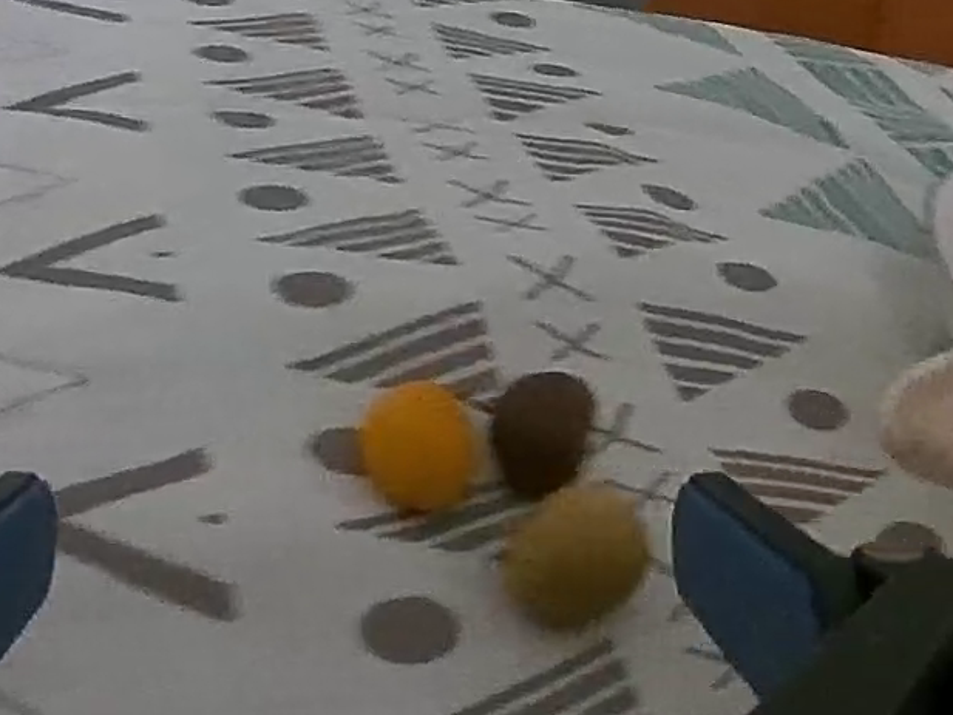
Operator: Looking from the camera, should the label 'the smooth small orange fruit at [417, 447] is on the left of the matte yellow-green round fruit at [576, 555]' be rejected?
Robot: no
Operator: If the image were spun half a turn in its own plane, would the smooth small orange fruit at [417, 447] lie to the right or left of the matte yellow-green round fruit at [576, 555]?
Robot: right
Operator: With y growing downward, would a filter keeping objects whose y is smaller than the y of the matte yellow-green round fruit at [576, 555] keep the dull brown round fruit at [546, 431]?
Robot: yes
